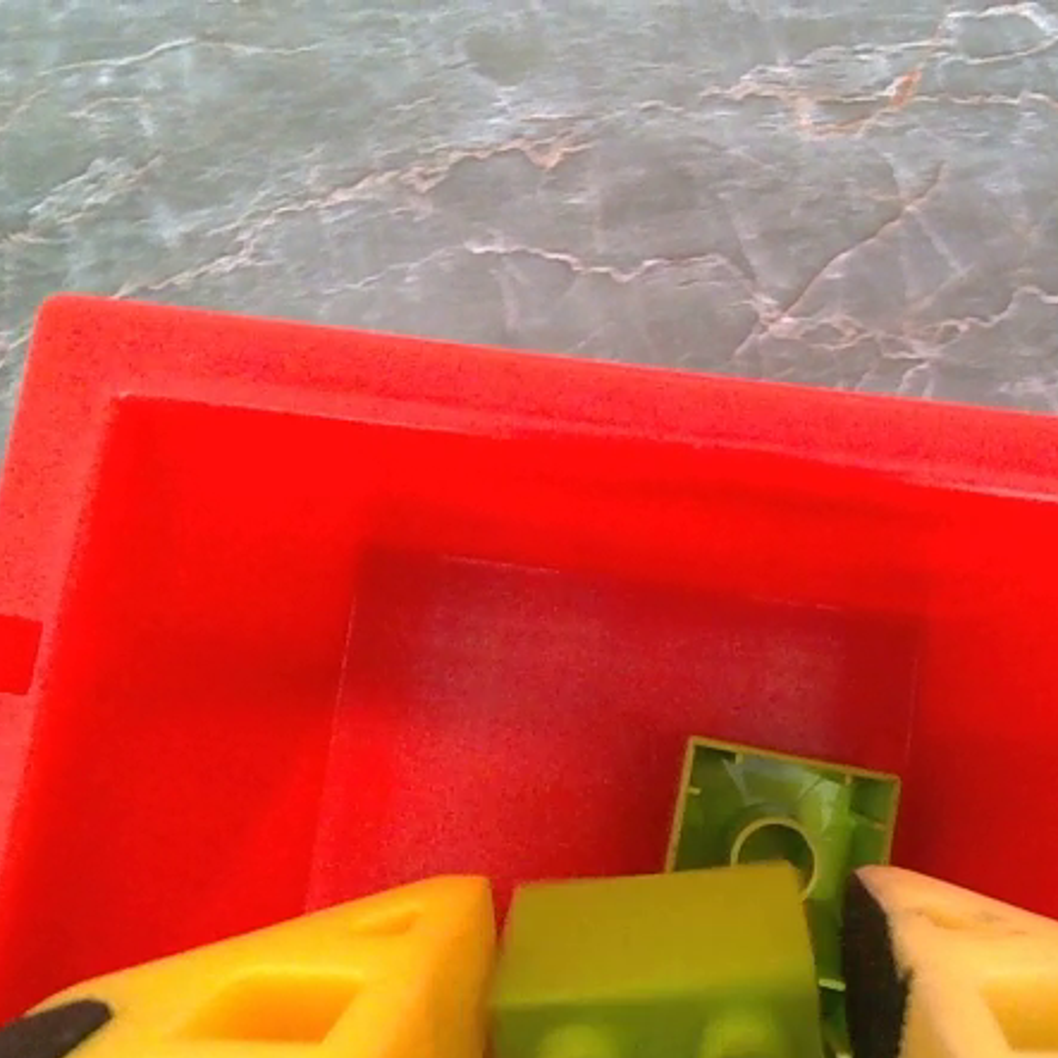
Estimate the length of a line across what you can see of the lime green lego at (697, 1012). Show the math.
Real size ≈ 2.7 cm
Edges: (493, 1029), (815, 1003)
Apparent size = √((815 - 493)² + (1029 - 1003)²) = 323 px
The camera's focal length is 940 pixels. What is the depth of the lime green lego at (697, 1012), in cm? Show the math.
Distance from the camera = focal length × real size / apparent size = 940 × 2.7 / 323 = 7.9 cm
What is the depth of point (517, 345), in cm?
17.1
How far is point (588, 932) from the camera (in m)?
0.08
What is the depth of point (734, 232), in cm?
17.4
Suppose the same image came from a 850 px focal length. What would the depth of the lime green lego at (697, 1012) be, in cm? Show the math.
Distance from the camera = focal length × real size / apparent size = 850 × 2.7 / 323 = 7.1 cm
